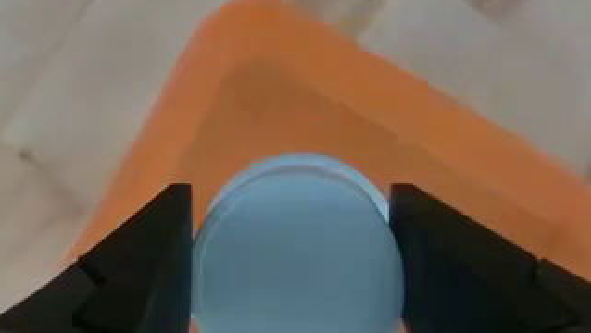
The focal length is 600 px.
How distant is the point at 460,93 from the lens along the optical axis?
0.224m

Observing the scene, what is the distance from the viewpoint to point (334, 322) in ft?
0.318

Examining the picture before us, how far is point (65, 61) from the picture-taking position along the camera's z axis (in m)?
0.211

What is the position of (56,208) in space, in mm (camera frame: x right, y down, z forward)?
(-87, 15, 215)

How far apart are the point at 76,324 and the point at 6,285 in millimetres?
178

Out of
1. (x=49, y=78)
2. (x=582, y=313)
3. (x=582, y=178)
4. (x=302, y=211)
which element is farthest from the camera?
(x=582, y=178)

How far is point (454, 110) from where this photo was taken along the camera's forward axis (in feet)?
0.738

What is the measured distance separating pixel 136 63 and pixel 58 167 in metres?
0.047

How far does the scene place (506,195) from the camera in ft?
0.754

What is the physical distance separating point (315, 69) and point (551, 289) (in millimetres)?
157

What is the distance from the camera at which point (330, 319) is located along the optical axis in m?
0.097

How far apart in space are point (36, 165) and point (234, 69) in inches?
3.16

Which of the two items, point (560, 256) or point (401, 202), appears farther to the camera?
point (560, 256)

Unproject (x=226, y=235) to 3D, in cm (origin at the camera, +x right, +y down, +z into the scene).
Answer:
(-1.1, 1.1, 9.7)

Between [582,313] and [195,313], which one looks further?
[195,313]

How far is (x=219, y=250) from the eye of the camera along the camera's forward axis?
0.097 metres

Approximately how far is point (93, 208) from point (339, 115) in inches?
3.78

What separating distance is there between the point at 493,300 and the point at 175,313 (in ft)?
0.141

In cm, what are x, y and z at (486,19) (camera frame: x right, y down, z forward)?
(6.9, -5.4, 22.3)

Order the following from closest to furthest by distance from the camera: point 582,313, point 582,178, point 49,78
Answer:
point 582,313
point 49,78
point 582,178

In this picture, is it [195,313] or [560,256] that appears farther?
[560,256]

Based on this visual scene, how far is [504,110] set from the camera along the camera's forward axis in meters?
0.227

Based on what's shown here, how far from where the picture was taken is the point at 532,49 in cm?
22.5
